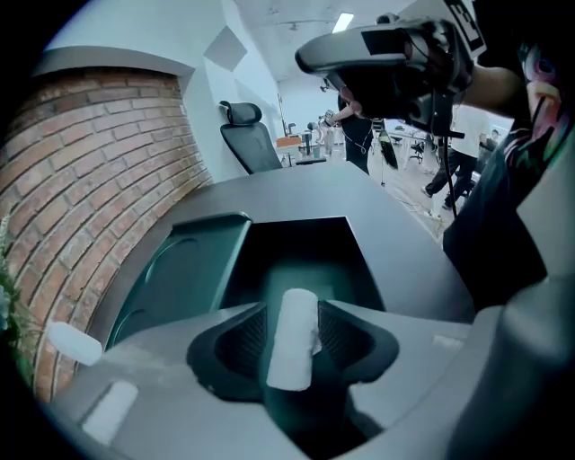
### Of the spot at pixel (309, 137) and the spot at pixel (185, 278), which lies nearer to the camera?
spot at pixel (185, 278)

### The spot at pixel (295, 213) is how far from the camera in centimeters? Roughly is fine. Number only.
28

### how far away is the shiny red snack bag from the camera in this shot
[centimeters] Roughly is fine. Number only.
not in this picture

